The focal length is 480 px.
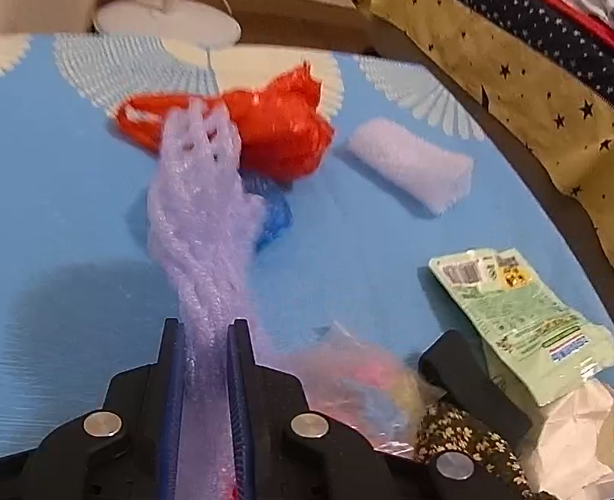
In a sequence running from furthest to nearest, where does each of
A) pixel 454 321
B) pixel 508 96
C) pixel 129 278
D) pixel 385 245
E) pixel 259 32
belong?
pixel 259 32, pixel 508 96, pixel 385 245, pixel 454 321, pixel 129 278

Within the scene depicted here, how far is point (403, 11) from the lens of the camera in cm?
93.4

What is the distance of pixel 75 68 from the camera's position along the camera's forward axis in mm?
335

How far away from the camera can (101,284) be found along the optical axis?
0.218 meters

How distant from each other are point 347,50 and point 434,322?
4.064 feet

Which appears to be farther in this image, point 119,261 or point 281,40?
point 281,40

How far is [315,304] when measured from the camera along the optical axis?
25.4 cm

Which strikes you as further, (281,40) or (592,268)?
(281,40)

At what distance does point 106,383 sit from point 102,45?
31.2 centimetres

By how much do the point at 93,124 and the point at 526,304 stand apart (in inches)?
12.38

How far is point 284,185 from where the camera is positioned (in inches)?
12.29

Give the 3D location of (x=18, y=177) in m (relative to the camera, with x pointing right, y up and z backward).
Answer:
(-0.169, 0.042, -0.241)

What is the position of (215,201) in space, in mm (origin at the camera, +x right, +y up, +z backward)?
(-27, 15, -139)

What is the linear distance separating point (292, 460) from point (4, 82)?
35.6 centimetres

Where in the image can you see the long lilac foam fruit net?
[204, 206]

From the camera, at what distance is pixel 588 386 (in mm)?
235

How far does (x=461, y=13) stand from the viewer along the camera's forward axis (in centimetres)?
77.5

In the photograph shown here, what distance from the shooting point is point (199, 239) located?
13.5 centimetres
